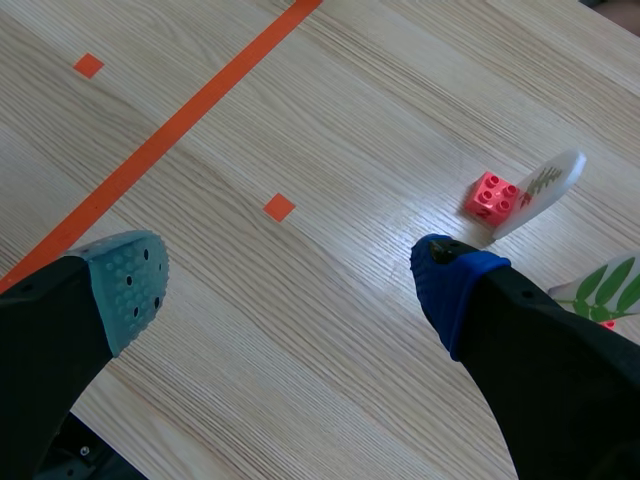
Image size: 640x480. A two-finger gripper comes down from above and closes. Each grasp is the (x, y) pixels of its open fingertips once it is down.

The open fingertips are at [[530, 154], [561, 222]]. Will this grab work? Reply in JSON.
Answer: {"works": true}

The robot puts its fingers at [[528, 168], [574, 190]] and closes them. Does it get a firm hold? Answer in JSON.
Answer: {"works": true}

